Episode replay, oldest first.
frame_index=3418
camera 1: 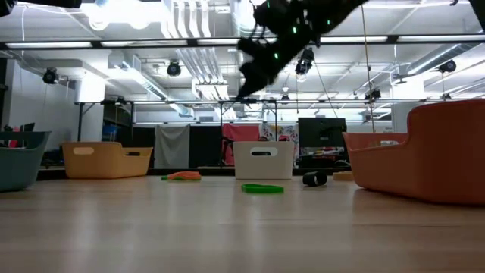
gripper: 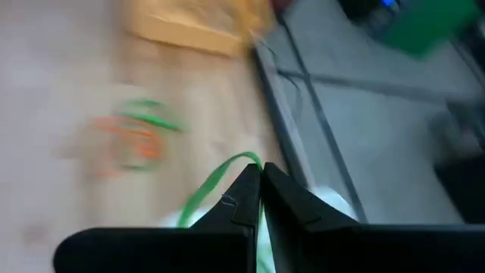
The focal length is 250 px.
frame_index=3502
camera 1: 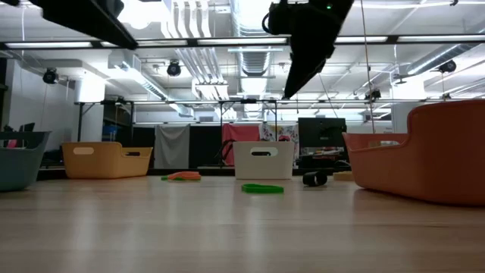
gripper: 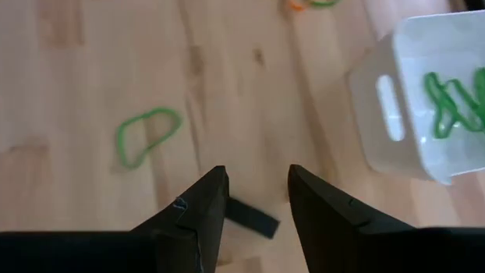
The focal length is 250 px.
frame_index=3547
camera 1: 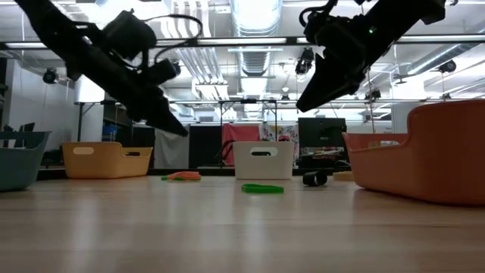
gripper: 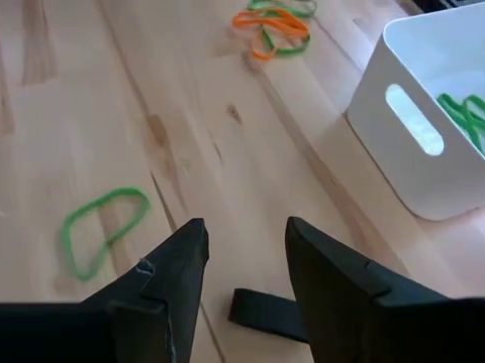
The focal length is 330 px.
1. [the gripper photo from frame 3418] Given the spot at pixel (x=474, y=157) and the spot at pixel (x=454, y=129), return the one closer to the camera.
The spot at pixel (x=474, y=157).
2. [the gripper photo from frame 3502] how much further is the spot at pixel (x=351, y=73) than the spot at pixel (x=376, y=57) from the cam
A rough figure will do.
2 inches.
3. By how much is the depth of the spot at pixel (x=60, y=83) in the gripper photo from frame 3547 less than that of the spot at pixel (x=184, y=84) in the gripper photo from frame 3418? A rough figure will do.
3 inches.
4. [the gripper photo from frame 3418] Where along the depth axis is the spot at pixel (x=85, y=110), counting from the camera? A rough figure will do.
11 inches.
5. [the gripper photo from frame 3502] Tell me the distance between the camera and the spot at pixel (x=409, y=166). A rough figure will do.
8 inches.
